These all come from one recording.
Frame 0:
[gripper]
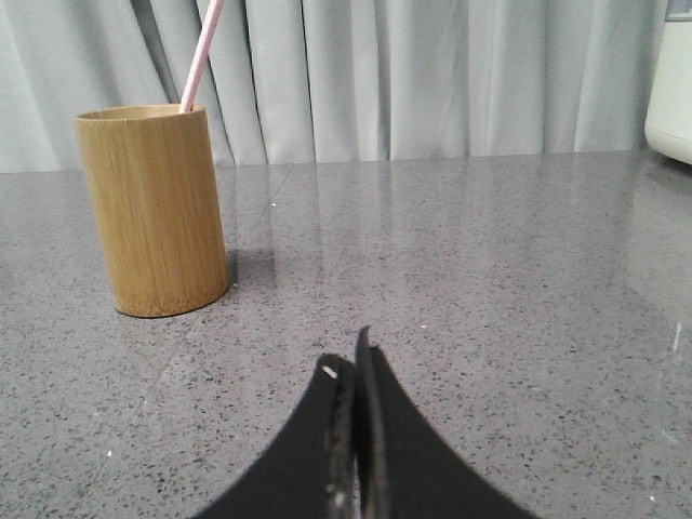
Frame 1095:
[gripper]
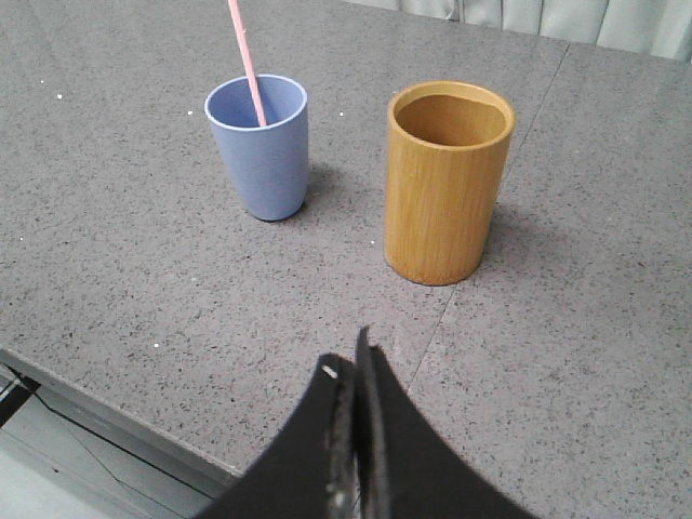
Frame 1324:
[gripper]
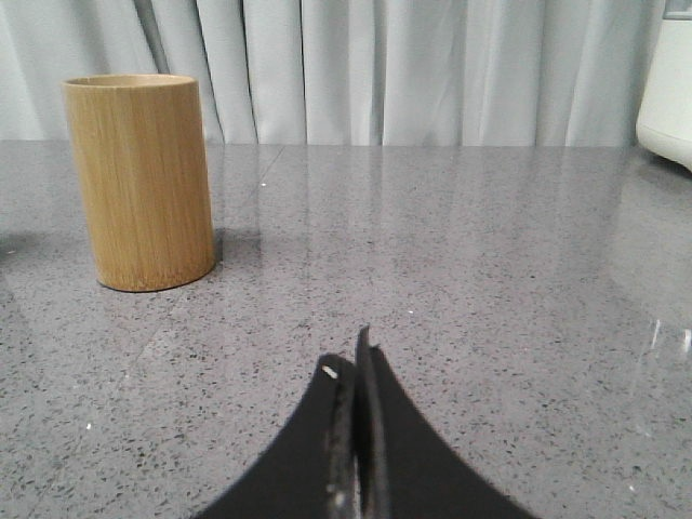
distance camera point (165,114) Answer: 31.8 centimetres
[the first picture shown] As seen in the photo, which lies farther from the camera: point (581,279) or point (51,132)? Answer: Point (51,132)
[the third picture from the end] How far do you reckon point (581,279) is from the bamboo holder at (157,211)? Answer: 29.1 centimetres
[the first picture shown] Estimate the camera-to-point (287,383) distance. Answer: 28.2 centimetres
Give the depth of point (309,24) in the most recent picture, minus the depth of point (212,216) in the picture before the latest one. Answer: 22.1 centimetres
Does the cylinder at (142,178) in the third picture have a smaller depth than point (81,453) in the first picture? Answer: No
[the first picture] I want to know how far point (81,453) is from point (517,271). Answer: 30.0 centimetres
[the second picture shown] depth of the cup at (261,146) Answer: 39.5 centimetres
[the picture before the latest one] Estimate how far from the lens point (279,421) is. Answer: 34.3 centimetres
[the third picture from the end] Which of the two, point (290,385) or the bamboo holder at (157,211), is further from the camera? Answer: The bamboo holder at (157,211)
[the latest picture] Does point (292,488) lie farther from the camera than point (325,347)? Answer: No
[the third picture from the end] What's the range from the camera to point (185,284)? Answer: 35.5 centimetres
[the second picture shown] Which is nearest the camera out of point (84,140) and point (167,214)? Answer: Point (167,214)
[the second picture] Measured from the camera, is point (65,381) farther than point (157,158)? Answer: No
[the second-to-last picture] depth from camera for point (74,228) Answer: 47.4 centimetres
